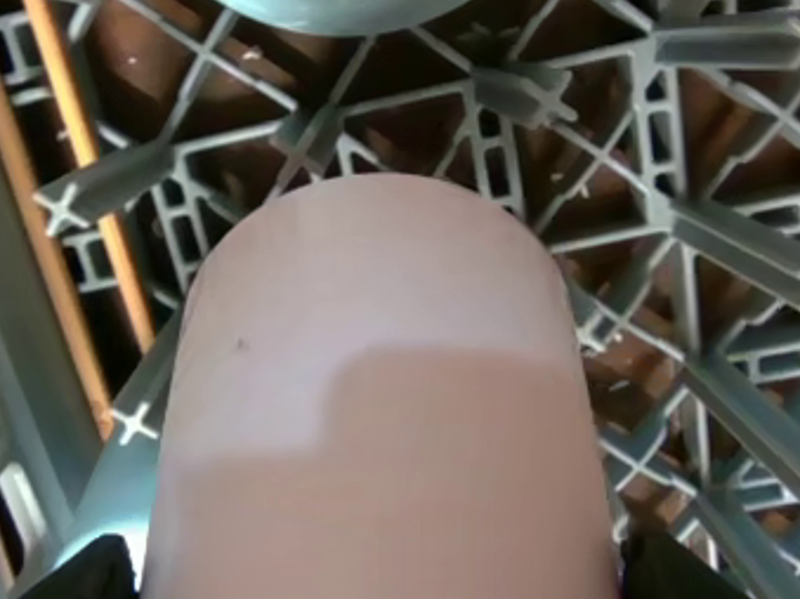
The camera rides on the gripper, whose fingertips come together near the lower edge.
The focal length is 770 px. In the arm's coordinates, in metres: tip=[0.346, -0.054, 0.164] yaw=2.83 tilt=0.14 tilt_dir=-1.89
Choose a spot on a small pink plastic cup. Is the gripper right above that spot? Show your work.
Small pink plastic cup: pixel (364, 395)
Going straight down, the gripper lands at: (358, 281)
Gap right in the picture ≈ 0.000 m
Gap up in the picture ≈ 0.028 m, after correcting for the viewing angle (in raw pixels, the point is below the landing spot)
Picture right, in the arm's axes = (cos(yaw), sin(yaw)) = (cos(2.83), sin(2.83)) = (-0.952, 0.307)
Picture up, in the arm's axes = (-sin(yaw), cos(yaw)) = (-0.307, -0.952)
Move = gap right · picture right + gap up · picture up = 0.000 · (-0.952, 0.307) + 0.028 · (-0.307, -0.952) = (-0.009, -0.027) m
New position = tip + move = (0.346, -0.054) + (-0.009, -0.027) = (0.337, -0.081) m
Length of the move = √((-0.009)² + (-0.027)²) = 0.028 m
Lined up (within 0.02 m)? 0.028 ≥ 0.02, so no
